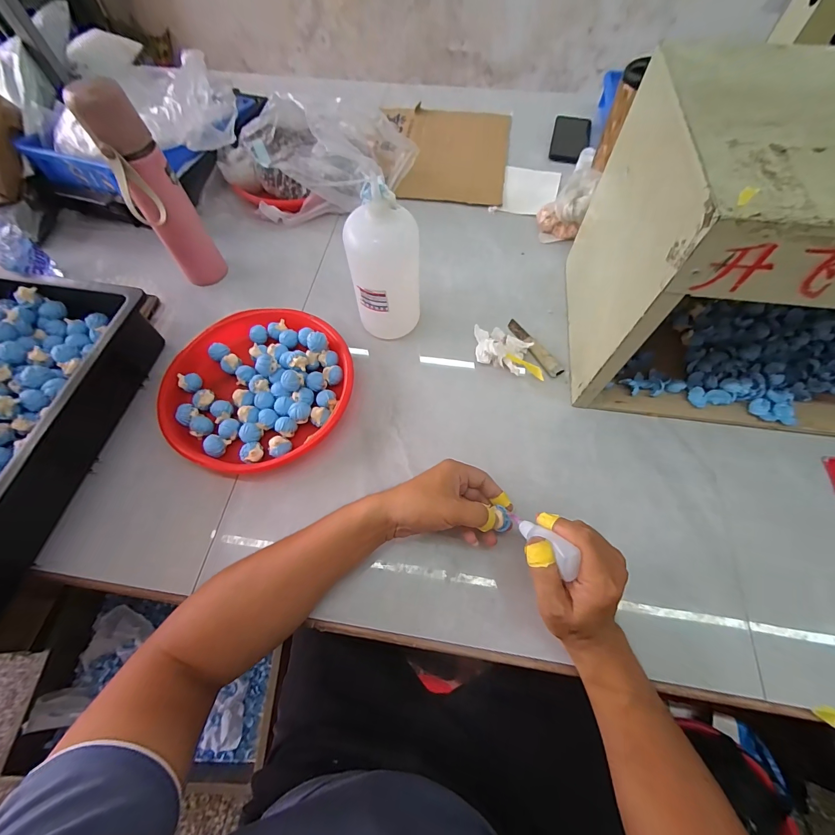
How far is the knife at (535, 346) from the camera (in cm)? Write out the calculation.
Edges: (510, 320), (559, 375)
Actual size parallel to the image plane ≈ 11.1 cm
Size in pixels = sqrt((559 - 510)^2 + (375 - 320)^2) = 74 px
Focal length ≈ 360 px
Distance = focal length * actual size / size in pixels = 360 * 11.1 / 74 = 54.0 cm
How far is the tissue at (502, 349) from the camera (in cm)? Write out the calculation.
Edges: (474, 328), (530, 347)
Actual size parallel to the image plane ≈ 8.7 cm
Size in pixels = sqrt((530 - 474)^2 + (347 - 328)^2) = 59 px
Distance = focal length * actual size / size in pixels = 360 * 8.7 / 59 = 53.1 cm
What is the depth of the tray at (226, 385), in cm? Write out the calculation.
Edges: (157, 392), (352, 392)
Actual size parallel to the image plane ≈ 26.9 cm
Size in pixels = 352 - 157 = 195 px
Distance = focal length * actual size / size in pixels = 360 * 26.9 / 195 = 49.7 cm
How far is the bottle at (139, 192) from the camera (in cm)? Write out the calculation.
Edges: (83, 79), (210, 285)
Actual size parallel to the image plane ≈ 33.5 cm
Size in pixels = sqrt((210 - 83)^2 + (285 - 79)^2) = 242 px
Distance = focal length * actual size / size in pixels = 360 * 33.5 / 242 = 49.8 cm
